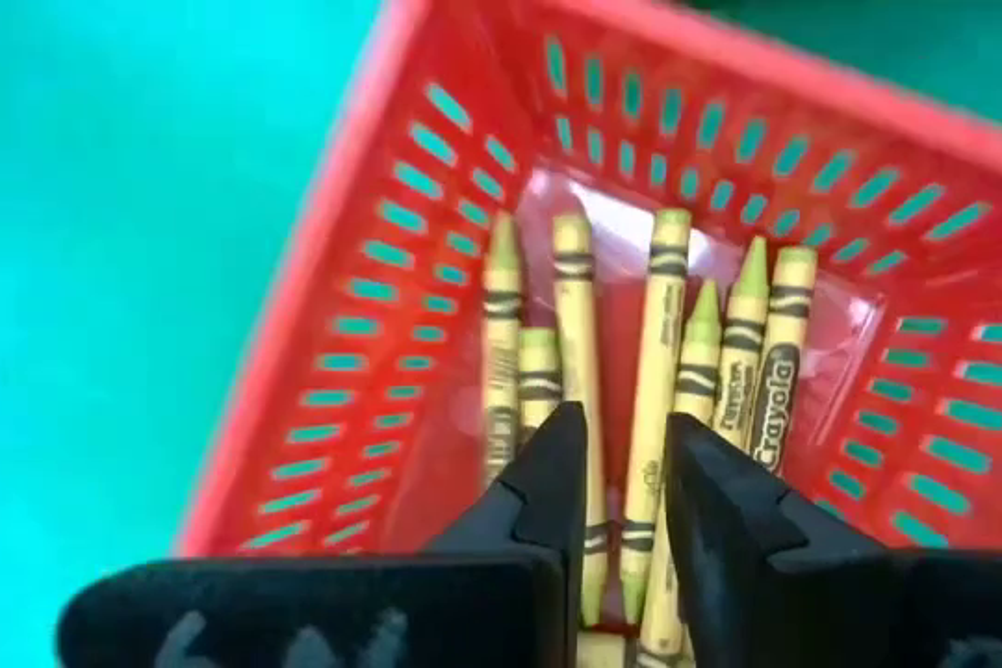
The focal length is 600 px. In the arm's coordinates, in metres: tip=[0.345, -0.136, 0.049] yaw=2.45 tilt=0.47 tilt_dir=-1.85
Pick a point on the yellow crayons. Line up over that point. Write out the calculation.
Yellow crayons: pixel (668, 353)
Spot straight below the gripper: (642, 424)
Error right in the image: about 0.007 m
Error up in the image: about 0.016 m
Image right, in the arm's axes = (cos(yaw), sin(yaw)) = (cos(2.45), sin(2.45)) = (-0.770, 0.638)
Image up, in the arm's axes = (-sin(yaw), cos(yaw)) = (-0.638, -0.770)
Move = error right * image right + error up * image up = 0.007 * (-0.770, 0.638) + 0.016 * (-0.638, -0.770) = (-0.016, -0.008) m
Goal = tip + move = (0.345, -0.136) + (-0.016, -0.008) = (0.329, -0.144) m
Distance to move = sqrt((-0.016)^2 + (-0.008)^2) = 0.018 m
Already lined up (within 0.02 m)? 0.018 < 0.02, so yes
